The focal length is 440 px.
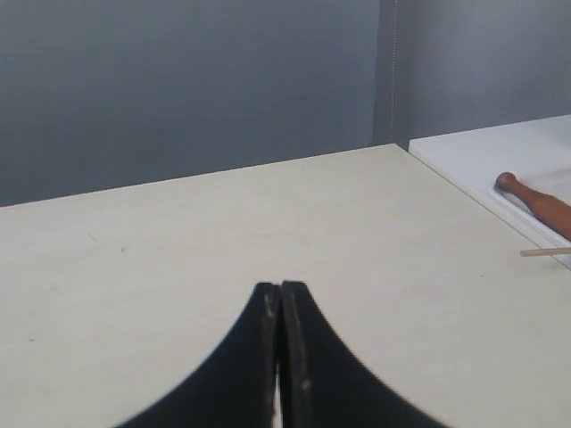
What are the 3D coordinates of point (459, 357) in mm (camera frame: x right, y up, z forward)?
(142, -131, 360)

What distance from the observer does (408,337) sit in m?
0.381

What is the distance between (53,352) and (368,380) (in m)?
0.402

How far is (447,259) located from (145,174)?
70.1 centimetres

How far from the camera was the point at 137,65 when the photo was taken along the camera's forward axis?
0.864m

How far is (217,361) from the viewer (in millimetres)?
78

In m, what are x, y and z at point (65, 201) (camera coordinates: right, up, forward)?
(-0.317, -0.009, 0.643)

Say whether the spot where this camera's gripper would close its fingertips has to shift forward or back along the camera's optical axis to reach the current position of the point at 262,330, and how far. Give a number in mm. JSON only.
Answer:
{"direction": "back", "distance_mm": 31}

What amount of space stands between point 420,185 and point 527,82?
71.1 centimetres

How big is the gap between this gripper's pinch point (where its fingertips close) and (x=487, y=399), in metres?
0.280

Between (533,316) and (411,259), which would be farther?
(411,259)

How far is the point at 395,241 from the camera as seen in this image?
0.507m

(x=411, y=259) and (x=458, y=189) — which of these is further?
(x=458, y=189)

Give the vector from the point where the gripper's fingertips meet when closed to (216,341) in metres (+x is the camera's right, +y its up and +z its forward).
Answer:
(-0.060, -0.097, 0.271)

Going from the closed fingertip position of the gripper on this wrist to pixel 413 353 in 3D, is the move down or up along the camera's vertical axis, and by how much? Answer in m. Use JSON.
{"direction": "down", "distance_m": 0.099}

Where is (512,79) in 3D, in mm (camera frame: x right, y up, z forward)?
(569, 289, 1106)

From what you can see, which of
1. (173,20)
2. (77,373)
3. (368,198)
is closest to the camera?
(77,373)

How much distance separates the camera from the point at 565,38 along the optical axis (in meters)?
1.083

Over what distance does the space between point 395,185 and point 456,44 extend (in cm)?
56.7

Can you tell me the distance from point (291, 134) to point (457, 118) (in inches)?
17.20

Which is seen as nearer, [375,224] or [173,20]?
[375,224]

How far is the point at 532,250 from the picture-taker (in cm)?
44.0

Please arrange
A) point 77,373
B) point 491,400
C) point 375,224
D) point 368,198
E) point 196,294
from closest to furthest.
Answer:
1. point 491,400
2. point 77,373
3. point 196,294
4. point 375,224
5. point 368,198

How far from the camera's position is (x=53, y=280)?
48.1 centimetres

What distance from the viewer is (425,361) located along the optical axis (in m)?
0.358

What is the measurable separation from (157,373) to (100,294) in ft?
0.432

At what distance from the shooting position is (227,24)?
87.0cm
